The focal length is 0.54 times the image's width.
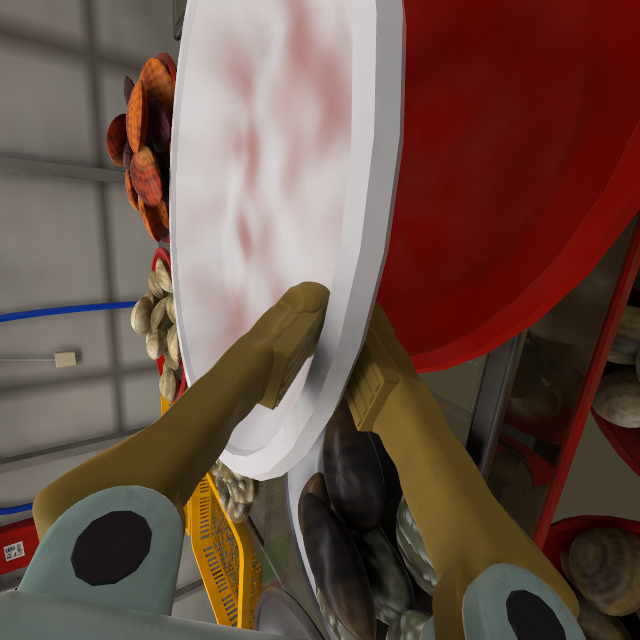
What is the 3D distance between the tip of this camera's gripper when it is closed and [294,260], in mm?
75

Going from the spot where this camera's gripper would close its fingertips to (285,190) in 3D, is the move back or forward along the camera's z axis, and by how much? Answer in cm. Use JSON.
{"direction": "forward", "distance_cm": 7.1}

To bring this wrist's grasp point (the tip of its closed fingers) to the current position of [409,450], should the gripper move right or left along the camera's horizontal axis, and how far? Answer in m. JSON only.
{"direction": "right", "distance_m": 0.019}

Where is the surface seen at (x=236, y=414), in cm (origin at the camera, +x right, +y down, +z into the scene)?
(-2.0, 2.3, 8.6)

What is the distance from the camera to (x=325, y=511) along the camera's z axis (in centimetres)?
31.0

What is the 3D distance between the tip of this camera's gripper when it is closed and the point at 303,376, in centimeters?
5.3

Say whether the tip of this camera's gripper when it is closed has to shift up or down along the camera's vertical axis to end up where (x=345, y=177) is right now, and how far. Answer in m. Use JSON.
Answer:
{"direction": "up", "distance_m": 0.062}

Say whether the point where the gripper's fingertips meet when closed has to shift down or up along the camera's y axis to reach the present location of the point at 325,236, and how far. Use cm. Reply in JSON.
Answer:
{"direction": "up", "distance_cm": 4.0}

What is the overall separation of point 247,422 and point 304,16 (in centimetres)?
21.5

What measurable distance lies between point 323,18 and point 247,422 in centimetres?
20.6

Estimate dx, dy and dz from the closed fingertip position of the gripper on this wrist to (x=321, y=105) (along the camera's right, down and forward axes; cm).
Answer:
(-0.3, -10.2, 3.5)

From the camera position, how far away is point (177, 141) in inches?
11.94

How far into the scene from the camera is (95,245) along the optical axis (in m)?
1.642

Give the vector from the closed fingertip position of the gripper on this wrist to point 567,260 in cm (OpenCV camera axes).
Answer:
(9.9, -2.5, 1.4)

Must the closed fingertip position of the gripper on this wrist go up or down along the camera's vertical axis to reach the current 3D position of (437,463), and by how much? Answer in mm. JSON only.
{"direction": "down", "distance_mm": 32}

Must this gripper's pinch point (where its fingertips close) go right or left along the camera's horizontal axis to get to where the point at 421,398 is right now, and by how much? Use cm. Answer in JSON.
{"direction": "right", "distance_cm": 2.4}

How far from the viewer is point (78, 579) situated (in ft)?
0.147

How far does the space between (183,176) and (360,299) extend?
0.926 ft

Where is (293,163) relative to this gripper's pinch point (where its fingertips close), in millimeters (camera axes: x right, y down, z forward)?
(-18, -86, 61)

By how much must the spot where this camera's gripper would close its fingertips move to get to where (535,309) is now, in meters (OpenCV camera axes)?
(0.093, -0.005, 0.026)
